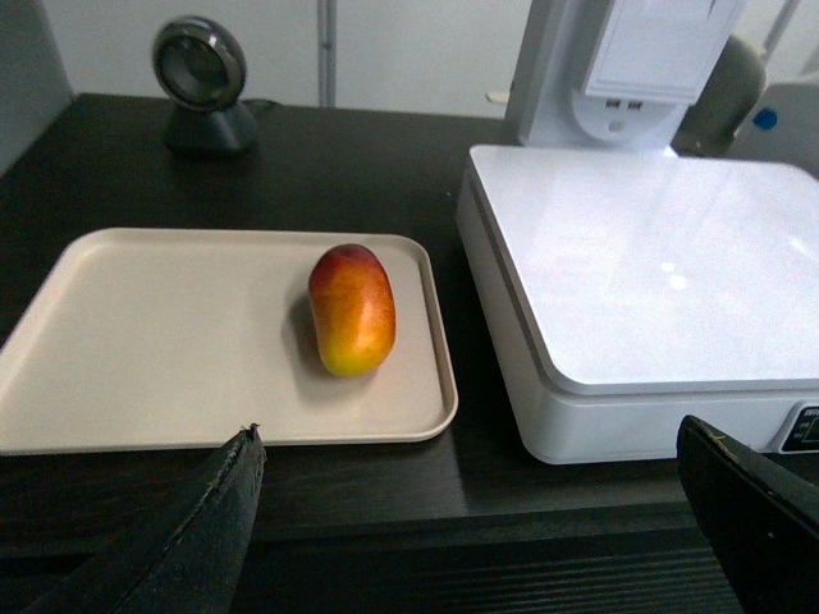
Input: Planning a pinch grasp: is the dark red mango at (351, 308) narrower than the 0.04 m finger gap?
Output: No
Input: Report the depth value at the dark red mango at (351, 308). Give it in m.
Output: 0.348 m
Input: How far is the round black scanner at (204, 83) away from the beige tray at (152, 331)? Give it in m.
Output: 0.307 m
